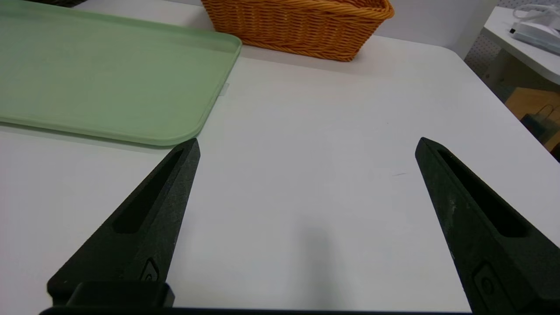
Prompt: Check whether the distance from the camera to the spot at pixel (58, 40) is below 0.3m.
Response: No.

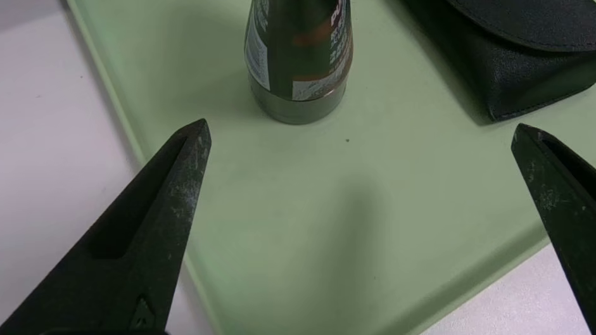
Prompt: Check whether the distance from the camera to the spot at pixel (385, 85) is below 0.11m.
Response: No.

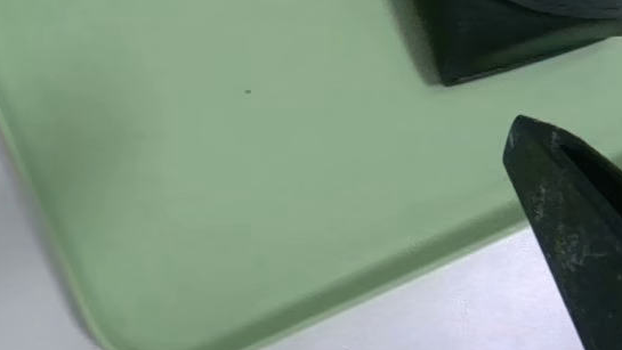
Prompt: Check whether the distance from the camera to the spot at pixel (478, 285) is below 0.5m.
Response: Yes.

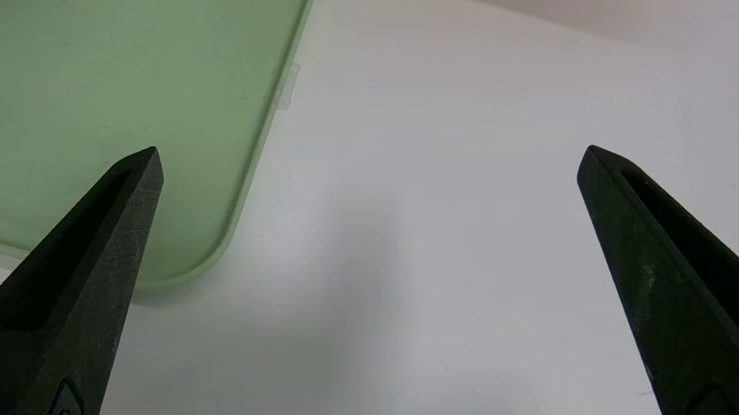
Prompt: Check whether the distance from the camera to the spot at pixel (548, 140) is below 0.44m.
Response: Yes.

